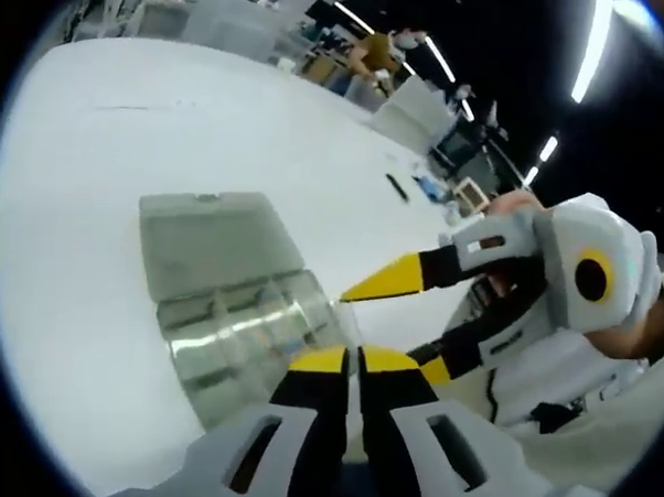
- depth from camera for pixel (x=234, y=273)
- Approximately 23.0 centimetres.
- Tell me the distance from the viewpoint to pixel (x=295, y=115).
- Approximately 58.5 centimetres.
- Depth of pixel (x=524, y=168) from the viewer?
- Approximately 356.4 centimetres.
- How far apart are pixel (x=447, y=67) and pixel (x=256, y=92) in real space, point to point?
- Approximately 473.8 centimetres.
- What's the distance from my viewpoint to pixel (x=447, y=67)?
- Approximately 315.7 centimetres.
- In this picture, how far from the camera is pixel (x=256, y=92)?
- Approximately 54.2 centimetres.
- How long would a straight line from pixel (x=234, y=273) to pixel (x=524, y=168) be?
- Approximately 566.5 centimetres.
